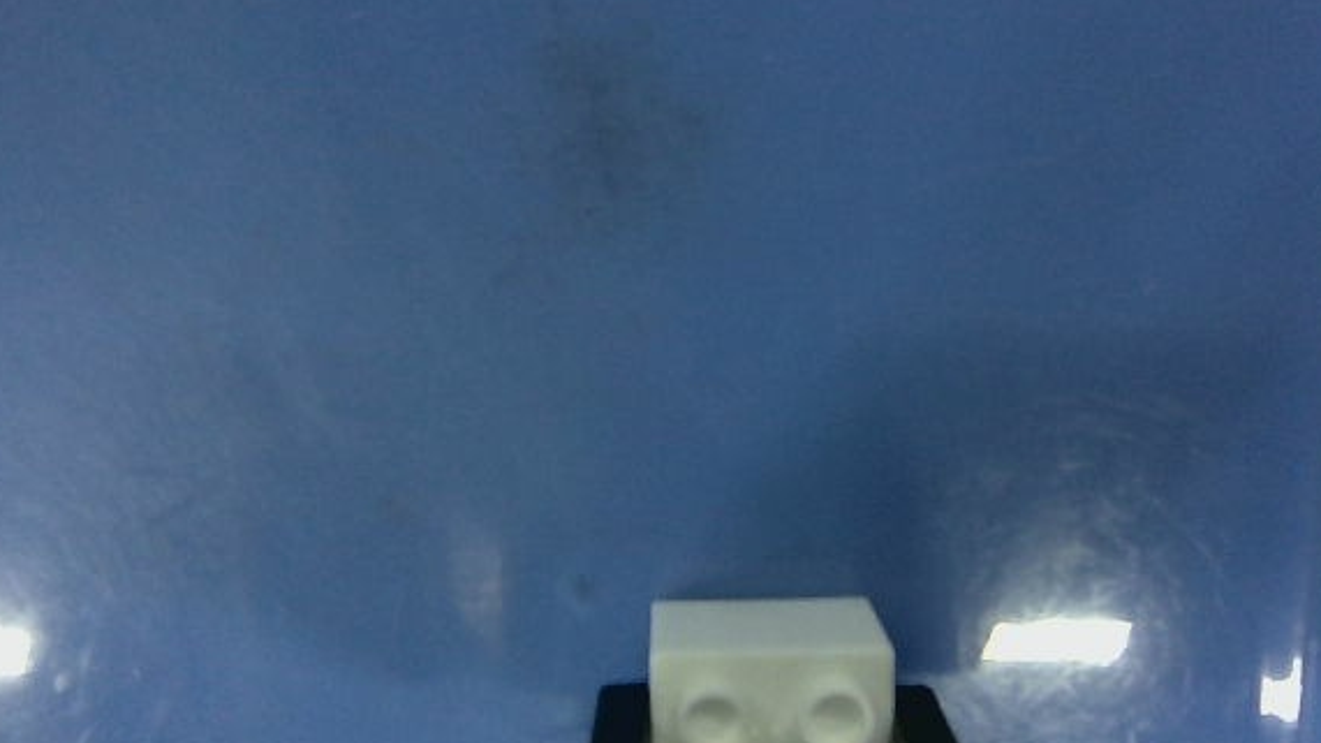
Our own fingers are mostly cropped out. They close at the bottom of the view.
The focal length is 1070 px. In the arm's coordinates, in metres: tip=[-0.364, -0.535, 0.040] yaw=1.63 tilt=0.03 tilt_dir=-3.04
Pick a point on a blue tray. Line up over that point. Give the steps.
Blue tray: at (644, 144)
Where the gripper would land: (776, 741)
Gap right in the image ≈ -0.019 m
Gap up in the image ≈ 0.090 m
Image right, in the arm's axes = (cos(yaw), sin(yaw)) = (cos(1.63), sin(1.63)) = (-0.059, 0.998)
Image up, in the arm's axes = (-sin(yaw), cos(yaw)) = (-0.998, -0.059)
Move = gap right · image right + gap up · image up = -0.019 · (-0.059, 0.998) + 0.090 · (-0.998, -0.059) = (-0.089, -0.024) m
Goal = tip + move = (-0.364, -0.535) + (-0.089, -0.024) = (-0.453, -0.559) m
Distance to move = √((-0.089)² + (-0.024)²) = 0.092 m
Lined up to begin with (within 0.02 m)? 0.092 ≥ 0.02, so no
